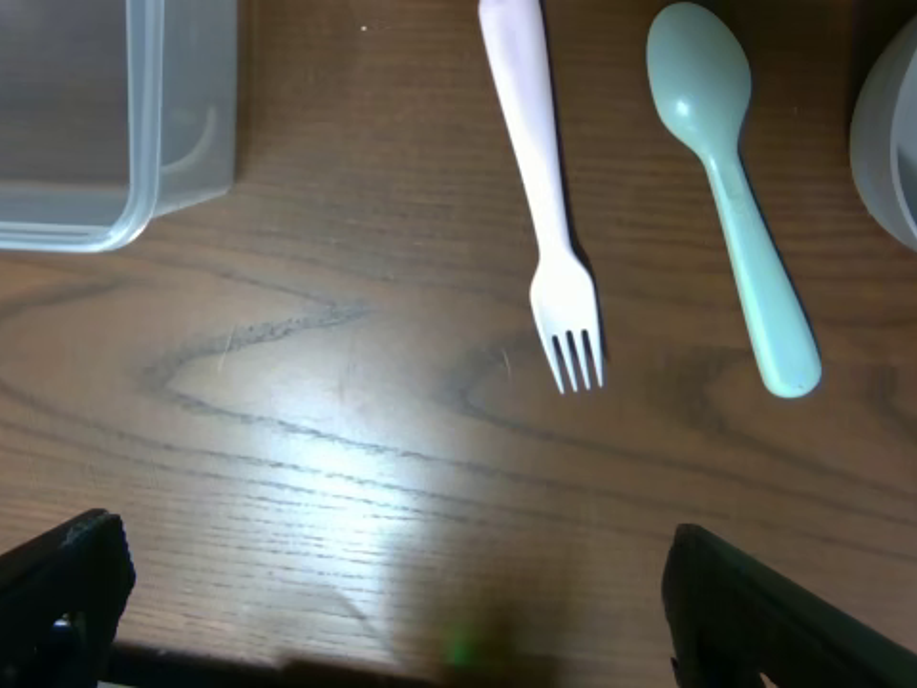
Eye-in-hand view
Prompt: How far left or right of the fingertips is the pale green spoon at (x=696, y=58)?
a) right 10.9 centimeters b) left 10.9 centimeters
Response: a

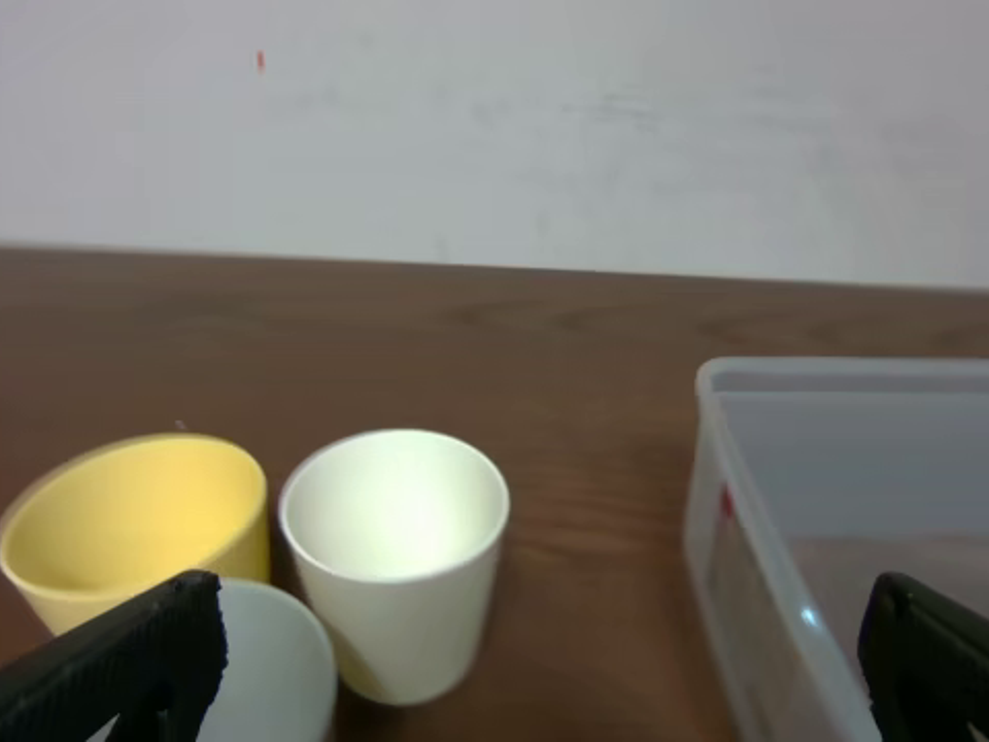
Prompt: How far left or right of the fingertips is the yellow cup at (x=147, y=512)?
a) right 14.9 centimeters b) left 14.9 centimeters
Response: b

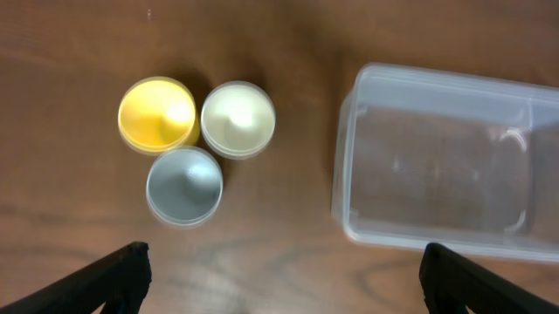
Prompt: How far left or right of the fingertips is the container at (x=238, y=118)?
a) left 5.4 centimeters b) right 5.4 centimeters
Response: a

